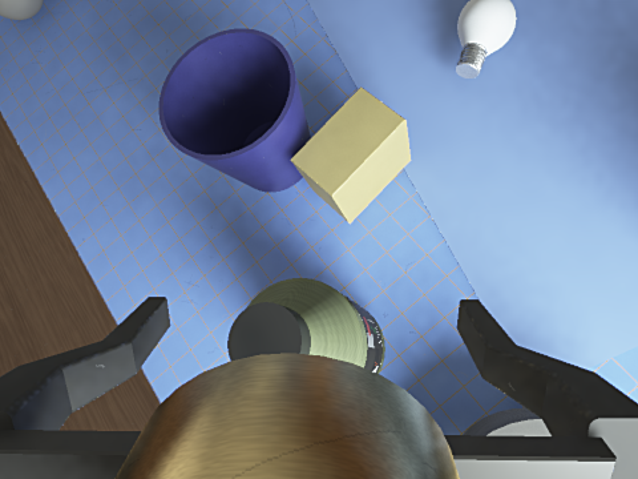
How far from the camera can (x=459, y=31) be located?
0.986 feet

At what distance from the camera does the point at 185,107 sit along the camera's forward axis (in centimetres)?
28.7

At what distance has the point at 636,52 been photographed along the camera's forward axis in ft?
0.943

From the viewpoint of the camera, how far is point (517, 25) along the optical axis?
31.4 cm

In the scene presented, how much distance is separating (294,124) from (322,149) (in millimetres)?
23

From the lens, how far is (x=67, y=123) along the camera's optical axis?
40.5 centimetres

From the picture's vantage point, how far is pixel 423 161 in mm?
306

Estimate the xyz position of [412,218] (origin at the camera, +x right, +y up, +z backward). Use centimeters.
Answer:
(6.5, 1.4, -29.9)

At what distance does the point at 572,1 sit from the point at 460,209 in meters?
0.175

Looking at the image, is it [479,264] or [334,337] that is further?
[479,264]

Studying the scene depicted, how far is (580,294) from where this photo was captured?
0.850 ft

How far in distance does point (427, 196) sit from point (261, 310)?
17.3cm

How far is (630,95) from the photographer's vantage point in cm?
28.1

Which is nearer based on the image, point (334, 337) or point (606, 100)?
point (334, 337)

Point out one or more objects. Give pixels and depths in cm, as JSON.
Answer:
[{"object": "bottle", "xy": [319, 330], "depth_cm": 18.1}, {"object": "cup", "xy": [237, 108], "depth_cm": 32.3}, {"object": "bulb", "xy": [483, 32], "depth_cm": 28.6}, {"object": "block", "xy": [355, 155], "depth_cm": 25.8}]

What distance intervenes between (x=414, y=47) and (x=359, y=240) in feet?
0.515

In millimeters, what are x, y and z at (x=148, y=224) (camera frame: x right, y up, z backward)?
(-138, 12, -354)
